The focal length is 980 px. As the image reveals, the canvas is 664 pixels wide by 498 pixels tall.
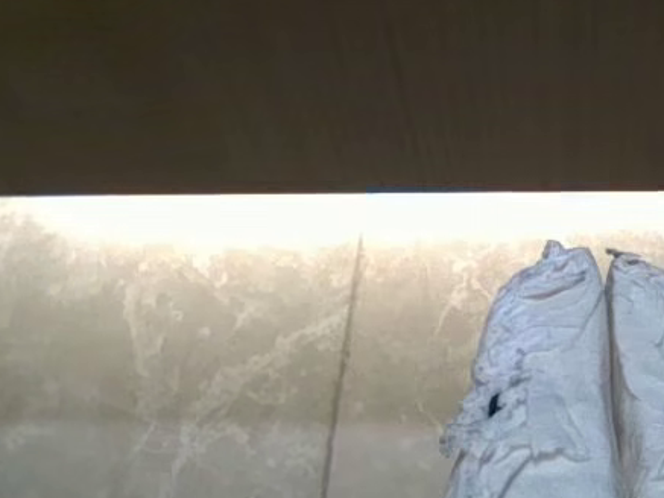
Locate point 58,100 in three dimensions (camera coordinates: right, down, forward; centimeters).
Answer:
(-14.3, -7.8, 56.9)

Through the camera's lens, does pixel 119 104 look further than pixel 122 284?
No

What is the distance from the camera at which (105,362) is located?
0.894 meters

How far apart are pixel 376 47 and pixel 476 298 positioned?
38.0 centimetres

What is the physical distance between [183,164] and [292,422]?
28.7cm

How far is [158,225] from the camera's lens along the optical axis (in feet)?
3.165

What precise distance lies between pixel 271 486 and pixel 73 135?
0.330 m

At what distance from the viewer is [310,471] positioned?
0.787 metres

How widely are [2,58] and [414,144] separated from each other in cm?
21.5

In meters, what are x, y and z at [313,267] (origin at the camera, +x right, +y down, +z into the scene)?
(-0.014, 0.018, 0.901)

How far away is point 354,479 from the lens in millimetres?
775

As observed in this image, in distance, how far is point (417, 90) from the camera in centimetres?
52.8

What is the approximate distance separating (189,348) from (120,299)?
0.290ft

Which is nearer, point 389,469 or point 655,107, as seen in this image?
point 655,107

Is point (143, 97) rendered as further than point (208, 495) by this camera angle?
No

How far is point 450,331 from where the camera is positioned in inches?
32.70

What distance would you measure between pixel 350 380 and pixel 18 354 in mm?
301

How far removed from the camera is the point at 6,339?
0.932m

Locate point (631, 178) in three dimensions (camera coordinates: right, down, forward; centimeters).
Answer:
(18.0, -4.4, 57.7)

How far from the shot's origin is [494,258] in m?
0.864

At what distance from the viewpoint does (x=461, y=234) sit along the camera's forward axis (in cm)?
88.6
